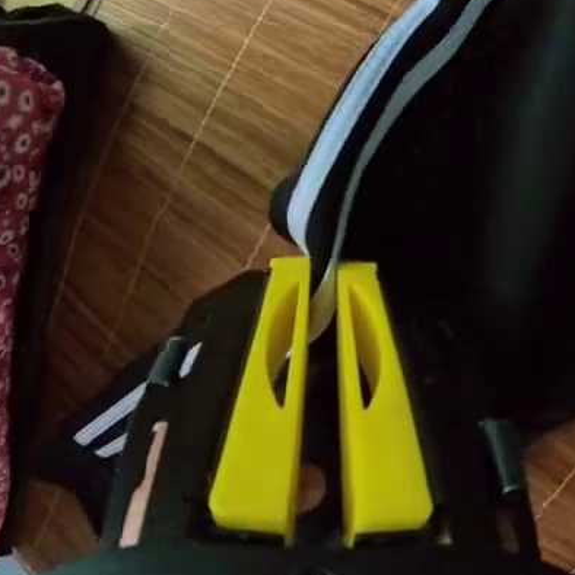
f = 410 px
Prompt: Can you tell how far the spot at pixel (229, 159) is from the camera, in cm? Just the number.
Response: 26.2

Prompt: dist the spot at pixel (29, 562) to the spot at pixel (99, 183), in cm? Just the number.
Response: 59.6

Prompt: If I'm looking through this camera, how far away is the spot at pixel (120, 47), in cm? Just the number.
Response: 27.6

